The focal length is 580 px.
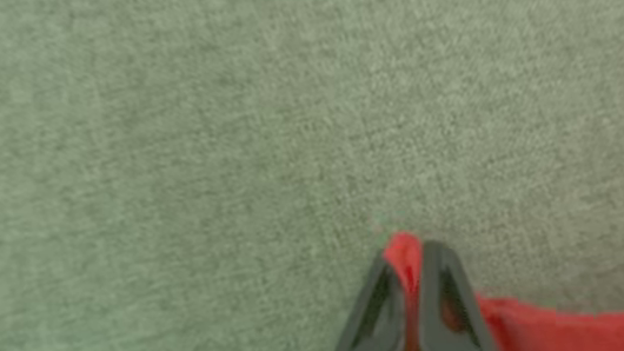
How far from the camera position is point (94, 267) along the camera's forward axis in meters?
0.10

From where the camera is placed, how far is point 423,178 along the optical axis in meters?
0.10

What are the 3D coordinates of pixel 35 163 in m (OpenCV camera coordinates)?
(-0.046, -0.002, 0.105)

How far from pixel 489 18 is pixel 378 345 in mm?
66

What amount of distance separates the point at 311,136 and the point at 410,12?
0.099 feet

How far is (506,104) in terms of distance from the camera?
0.10 meters

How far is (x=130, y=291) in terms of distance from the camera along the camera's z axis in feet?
0.32

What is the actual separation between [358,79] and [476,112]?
0.02 meters

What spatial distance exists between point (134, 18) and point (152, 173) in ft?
0.10

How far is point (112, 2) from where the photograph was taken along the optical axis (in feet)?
0.37

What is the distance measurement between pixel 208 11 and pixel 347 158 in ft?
0.12

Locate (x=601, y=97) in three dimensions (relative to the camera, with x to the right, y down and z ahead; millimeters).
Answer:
(54, -15, 104)

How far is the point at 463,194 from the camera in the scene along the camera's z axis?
0.10 metres

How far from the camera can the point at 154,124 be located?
0.346 ft

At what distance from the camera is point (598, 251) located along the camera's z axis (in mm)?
96

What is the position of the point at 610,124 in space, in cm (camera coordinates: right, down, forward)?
(5.6, -1.0, 10.2)

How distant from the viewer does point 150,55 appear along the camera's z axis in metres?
0.11
